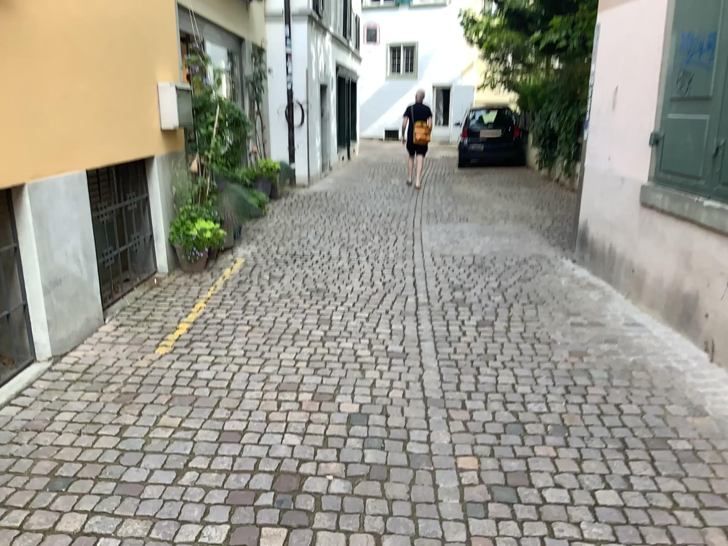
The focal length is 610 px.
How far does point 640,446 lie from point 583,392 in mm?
511

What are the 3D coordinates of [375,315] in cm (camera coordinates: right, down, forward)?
(12, 30, 425)

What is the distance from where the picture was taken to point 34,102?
3.12 m

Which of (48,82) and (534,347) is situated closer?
(48,82)

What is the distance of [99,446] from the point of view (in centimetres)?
256

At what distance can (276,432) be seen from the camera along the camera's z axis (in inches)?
107

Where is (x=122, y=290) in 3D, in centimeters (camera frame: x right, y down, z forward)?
(-174, 12, 447)

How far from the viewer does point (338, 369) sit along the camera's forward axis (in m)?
3.37

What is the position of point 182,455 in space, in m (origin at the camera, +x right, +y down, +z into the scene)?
(-0.73, 0.76, 2.52)

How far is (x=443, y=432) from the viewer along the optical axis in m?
2.74

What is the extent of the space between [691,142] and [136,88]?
3774 millimetres

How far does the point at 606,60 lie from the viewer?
4.91m

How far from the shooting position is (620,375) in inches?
129

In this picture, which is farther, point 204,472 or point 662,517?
point 204,472

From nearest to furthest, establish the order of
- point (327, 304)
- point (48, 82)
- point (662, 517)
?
point (662, 517) → point (48, 82) → point (327, 304)

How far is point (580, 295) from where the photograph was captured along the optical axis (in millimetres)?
4645

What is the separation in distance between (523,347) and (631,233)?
59.9 inches

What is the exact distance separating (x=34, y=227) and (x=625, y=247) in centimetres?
402

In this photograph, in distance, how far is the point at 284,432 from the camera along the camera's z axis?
271cm

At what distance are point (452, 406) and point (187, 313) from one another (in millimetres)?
2096

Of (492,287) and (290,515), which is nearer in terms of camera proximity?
(290,515)

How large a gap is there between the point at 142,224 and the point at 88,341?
4.47 feet

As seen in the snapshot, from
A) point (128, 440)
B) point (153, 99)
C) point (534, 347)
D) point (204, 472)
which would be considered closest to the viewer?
point (204, 472)
